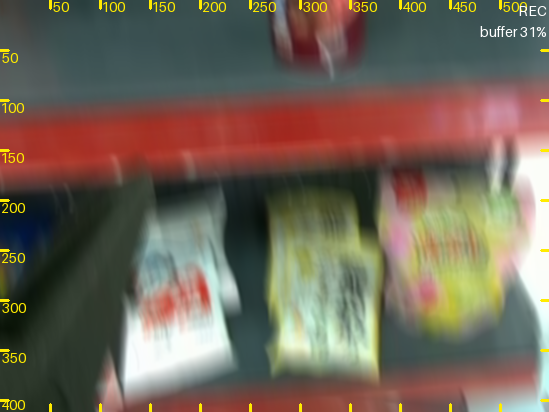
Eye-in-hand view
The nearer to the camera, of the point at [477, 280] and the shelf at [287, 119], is the shelf at [287, 119].
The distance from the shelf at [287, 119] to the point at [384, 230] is 30.9 cm.
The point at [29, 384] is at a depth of 7.3 cm.
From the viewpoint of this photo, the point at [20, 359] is 7.6 cm away.
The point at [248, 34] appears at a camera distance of 41.5 cm.
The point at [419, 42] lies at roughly 38.7 cm from the camera.
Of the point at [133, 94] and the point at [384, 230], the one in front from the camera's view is the point at [133, 94].
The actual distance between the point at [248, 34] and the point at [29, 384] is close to 37.5 cm.
